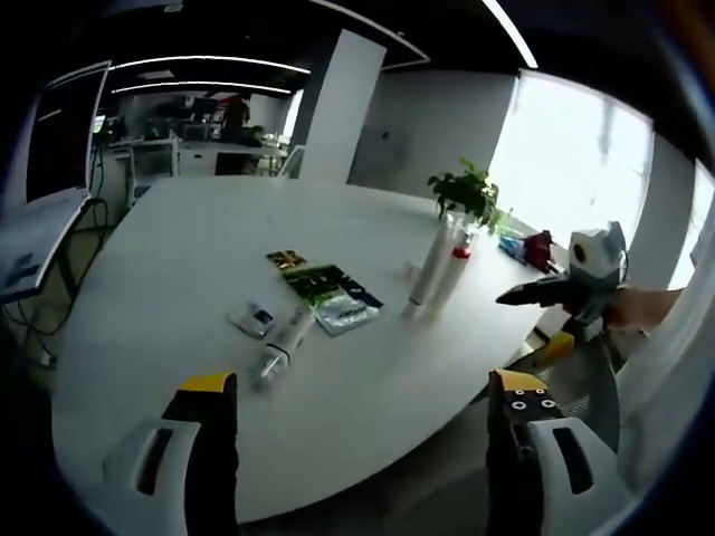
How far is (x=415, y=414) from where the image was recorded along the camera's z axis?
0.757 feet

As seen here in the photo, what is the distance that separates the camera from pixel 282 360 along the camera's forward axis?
228mm

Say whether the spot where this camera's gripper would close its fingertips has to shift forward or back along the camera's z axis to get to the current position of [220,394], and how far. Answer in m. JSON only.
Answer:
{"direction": "back", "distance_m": 0.052}

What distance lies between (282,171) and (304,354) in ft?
6.01

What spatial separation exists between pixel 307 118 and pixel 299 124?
0.688ft

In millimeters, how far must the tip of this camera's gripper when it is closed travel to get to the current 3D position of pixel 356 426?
139

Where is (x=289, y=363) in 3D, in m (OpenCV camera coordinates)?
(-0.085, 0.112, 0.253)

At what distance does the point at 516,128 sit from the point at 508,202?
0.89 meters

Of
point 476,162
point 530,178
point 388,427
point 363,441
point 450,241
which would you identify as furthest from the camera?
point 476,162

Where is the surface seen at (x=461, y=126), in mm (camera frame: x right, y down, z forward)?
(1217, -1728, 2343)

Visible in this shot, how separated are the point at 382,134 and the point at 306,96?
4.444 feet

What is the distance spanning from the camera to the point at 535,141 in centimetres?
174.8

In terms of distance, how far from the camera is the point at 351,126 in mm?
2726

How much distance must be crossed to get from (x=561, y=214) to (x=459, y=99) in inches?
73.14

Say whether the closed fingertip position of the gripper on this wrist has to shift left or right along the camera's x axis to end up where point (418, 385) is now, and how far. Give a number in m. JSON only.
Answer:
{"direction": "right", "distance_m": 0.074}

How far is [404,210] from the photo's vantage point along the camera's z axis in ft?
3.71

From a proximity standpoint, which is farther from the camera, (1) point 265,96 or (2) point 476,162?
(1) point 265,96

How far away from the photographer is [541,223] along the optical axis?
190.4 centimetres

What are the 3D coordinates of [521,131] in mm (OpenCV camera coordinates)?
(1748, -1505, 1846)

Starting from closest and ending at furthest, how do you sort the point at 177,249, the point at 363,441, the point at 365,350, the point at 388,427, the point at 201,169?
the point at 363,441 → the point at 388,427 → the point at 365,350 → the point at 177,249 → the point at 201,169

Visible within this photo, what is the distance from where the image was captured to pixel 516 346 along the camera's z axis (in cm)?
38.5

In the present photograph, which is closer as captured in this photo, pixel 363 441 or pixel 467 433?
pixel 363 441

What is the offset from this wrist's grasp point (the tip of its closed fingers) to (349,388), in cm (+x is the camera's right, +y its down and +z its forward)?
(-1.3, 8.7, 12.2)

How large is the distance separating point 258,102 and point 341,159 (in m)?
4.01

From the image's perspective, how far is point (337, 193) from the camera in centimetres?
107.3

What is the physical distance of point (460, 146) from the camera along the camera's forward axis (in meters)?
2.42

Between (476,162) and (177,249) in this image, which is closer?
(177,249)
